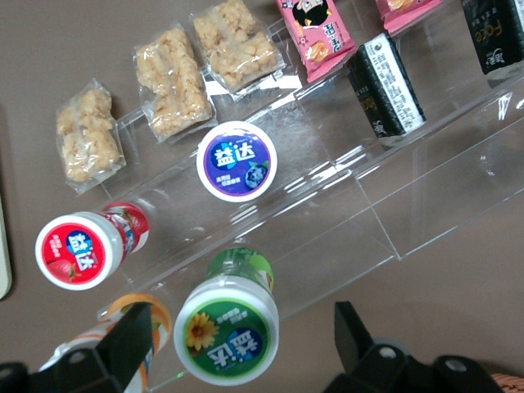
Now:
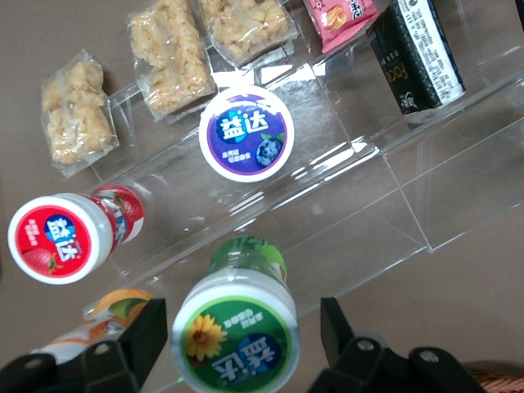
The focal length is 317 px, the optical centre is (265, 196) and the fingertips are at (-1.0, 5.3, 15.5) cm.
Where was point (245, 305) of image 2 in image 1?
[233, 305]
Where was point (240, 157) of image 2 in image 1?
[231, 181]
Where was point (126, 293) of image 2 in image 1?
[135, 297]
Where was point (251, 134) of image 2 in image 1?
[241, 162]
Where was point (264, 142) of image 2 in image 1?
[252, 168]
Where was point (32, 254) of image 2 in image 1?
[55, 264]
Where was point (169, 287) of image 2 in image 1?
[172, 292]
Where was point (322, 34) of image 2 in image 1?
[306, 65]
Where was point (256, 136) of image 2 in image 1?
[245, 163]
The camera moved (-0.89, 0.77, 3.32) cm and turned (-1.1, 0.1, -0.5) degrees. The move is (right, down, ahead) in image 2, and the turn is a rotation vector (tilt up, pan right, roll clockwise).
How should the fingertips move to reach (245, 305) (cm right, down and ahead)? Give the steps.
Match in image 1: (233, 305)
Lens distortion: small
With the camera's turn undone = (233, 305) rotated by (1.1, -0.1, 0.5) degrees = (232, 298)
Parallax in x = 232 - 245 = -13 px
Pixels from centre = 232 - 265 = -33 px
Depth = (focal length * move right - pixels from centre * move ahead) / parallax = (317 * (-0.89) - (-33) * 3.32) / (-13) = (-282.13 - (-109.56)) / (-13) = -172.57 / (-13) = 13.3 cm
Right of the camera = (x - centre x) * depth / focal length = (245 - 265) * 13.3 / 317 = -0.8 cm
Down from the camera = (y - centre y) * depth / focal length = (305 - 196) * 13.3 / 317 = 4.6 cm
Offset = (right, down, depth) - fingertips = (-0.8, 4.6, 13.3) - (-1.0, 5.3, 15.5) = (0.2, -0.7, -2.2) cm
Would closing now pinch that exact spot? maybe
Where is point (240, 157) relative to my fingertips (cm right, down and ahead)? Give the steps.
Match in image 1: (231, 181)
Lens distortion: small
With the camera's turn undone = (231, 181) rotated by (1.1, -0.1, 0.5) degrees = (231, 175)
Parallax in y = 175 - 157 = 18 px
Pixels from centre = 175 - 196 = -21 px
Depth = (focal length * move down - pixels from centre * move ahead) / parallax = (317 * 0.77 - (-21) * 3.32) / 18 = (244.09 - (-69.72)) / 18 = 313.81 / 18 = 17.4 cm
Right of the camera = (x - centre x) * depth / focal length = (240 - 265) * 17.4 / 317 = -1.4 cm
Down from the camera = (y - centre y) * depth / focal length = (157 - 196) * 17.4 / 317 = -2.1 cm
Offset = (right, down, depth) - fingertips = (-1.4, -2.1, 17.4) - (-1.0, 5.3, 15.5) = (-0.4, -7.4, 1.9) cm
Would closing now pinch that exact spot? no
